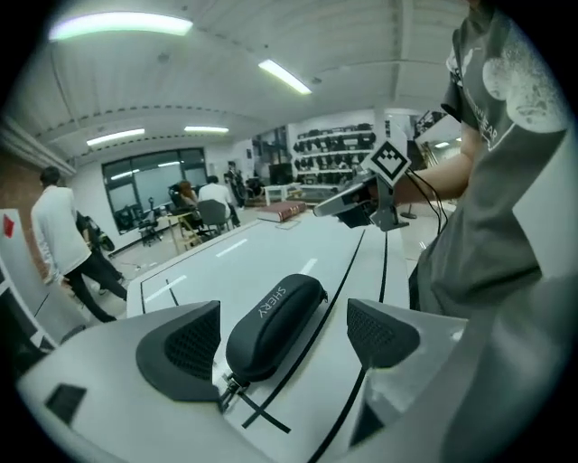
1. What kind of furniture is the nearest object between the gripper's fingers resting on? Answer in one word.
Table
2. At what distance from the camera does the spot seen at (275, 322) appear (m)? Leave out the unit.
0.14
3. which one closer to camera, the spot at pixel (307, 156) or the spot at pixel (200, 170)?
spot at pixel (307, 156)
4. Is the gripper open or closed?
Open
5. Find the distance between the spot at pixel (319, 164) and the camera. (Unit: m) Leave out the unit.
3.04
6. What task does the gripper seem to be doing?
Reaching to pick up a black case
7. Is the spot at pixel (265, 222) more than 1 meter from where the picture was taken?
nope
